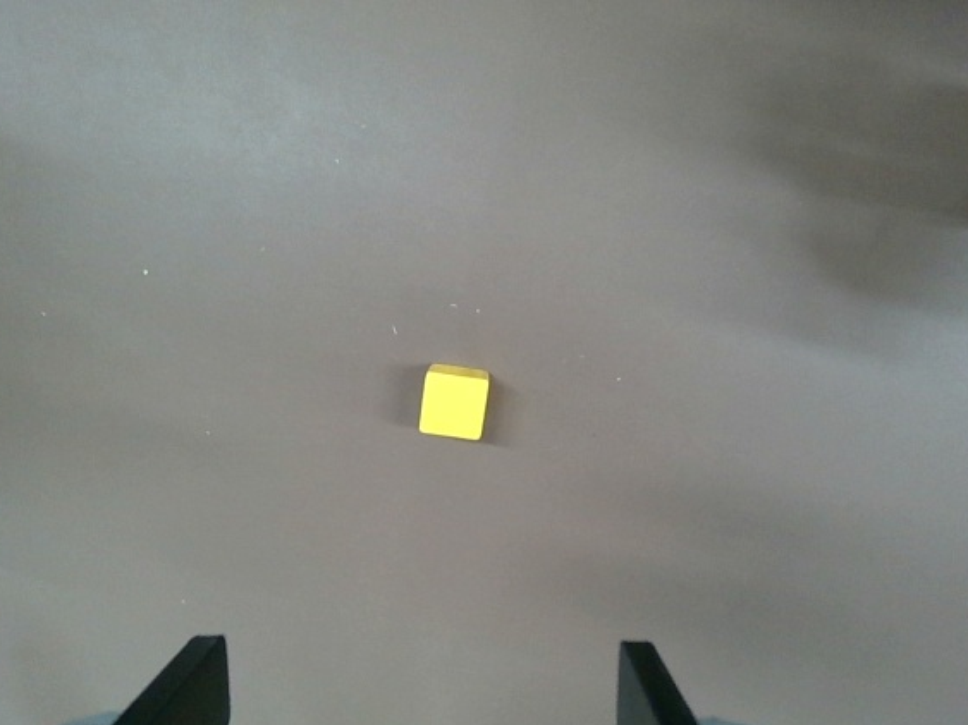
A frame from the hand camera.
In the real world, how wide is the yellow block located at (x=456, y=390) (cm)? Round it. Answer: 5 cm wide.
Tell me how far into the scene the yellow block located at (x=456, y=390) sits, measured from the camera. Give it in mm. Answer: Roughly 526 mm.
